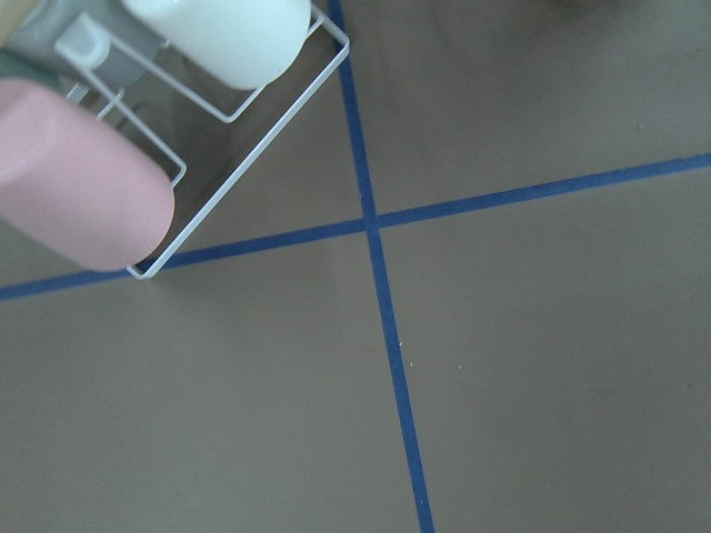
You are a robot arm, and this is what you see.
closer one (point (607, 450), point (12, 123)): Point (12, 123)
point (404, 31) z-depth: 39 cm
point (528, 391) depth value: 37 cm
point (334, 271) depth estimate: 38 cm
camera depth of point (131, 279): 39 cm
point (348, 239) depth estimate: 38 cm
point (528, 391) / point (607, 450) distance: 7 cm
